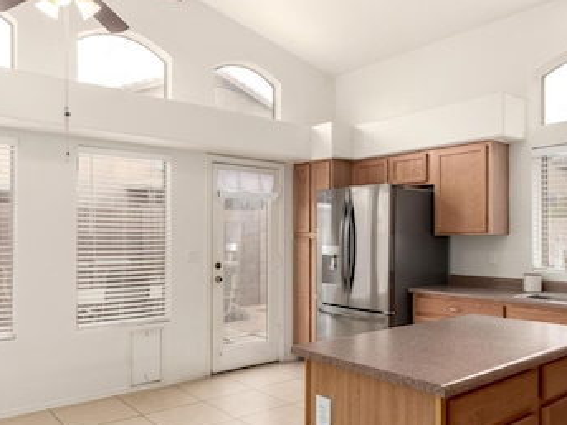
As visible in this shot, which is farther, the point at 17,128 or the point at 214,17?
the point at 214,17

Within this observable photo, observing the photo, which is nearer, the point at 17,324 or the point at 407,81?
the point at 17,324

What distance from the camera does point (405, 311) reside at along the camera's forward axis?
15.1 feet

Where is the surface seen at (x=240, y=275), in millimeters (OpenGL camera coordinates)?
(-456, -689, -5481)

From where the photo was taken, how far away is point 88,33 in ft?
14.9

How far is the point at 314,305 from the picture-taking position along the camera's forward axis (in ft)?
18.1

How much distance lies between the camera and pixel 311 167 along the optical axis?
18.6ft

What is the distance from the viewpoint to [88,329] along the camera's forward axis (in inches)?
177

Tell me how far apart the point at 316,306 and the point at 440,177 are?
1.89 m

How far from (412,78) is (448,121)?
1037mm

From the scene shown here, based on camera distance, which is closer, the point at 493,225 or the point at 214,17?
the point at 493,225

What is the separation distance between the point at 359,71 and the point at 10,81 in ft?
12.1

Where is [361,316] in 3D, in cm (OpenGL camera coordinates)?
(75, -100, -474)

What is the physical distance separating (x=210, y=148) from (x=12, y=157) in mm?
1670

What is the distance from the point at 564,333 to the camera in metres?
2.30

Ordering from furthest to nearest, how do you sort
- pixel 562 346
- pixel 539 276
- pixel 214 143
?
pixel 214 143 > pixel 539 276 > pixel 562 346

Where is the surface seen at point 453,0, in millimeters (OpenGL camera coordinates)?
(1516, 1868, -4454)

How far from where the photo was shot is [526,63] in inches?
175

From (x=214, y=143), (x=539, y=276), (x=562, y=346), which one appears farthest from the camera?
(x=214, y=143)

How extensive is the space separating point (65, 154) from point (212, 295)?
1.94 meters

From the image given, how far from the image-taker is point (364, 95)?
19.5 ft

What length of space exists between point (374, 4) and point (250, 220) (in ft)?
8.23

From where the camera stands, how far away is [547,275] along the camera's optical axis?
421 cm
